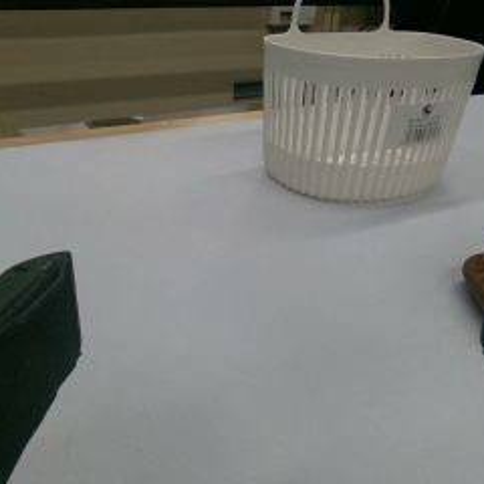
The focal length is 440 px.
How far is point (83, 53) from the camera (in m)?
1.297
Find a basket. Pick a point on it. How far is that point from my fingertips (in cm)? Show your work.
Where the fingertips would meet: pixel (272, 267), depth ≈ 11.2 cm
Basket: pixel (366, 89), depth ≈ 26.9 cm
Forward = object depth − fingertip depth = 26.9 − 11.2 = 15.7 cm
Right of the fingertips ≈ 7.3 cm
Down from the fingertips ≈ -10.0 cm
Total distance = √(forward² + right² + down²) = √(15.7² + 7.3² + (-10.0)²) = 20.0 cm
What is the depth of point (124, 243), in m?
0.264
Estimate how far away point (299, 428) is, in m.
0.160
